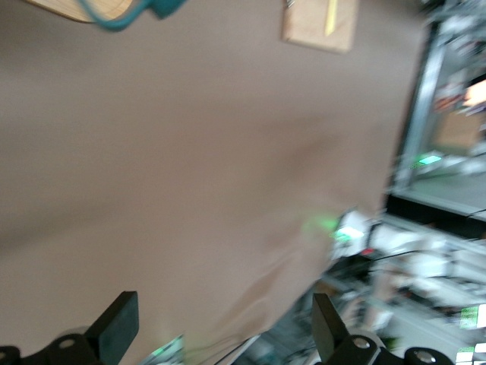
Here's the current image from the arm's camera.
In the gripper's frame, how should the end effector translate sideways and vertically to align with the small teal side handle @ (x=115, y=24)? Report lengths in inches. 6 in left; 9 in up
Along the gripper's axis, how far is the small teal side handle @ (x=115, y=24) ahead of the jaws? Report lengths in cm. 20 cm
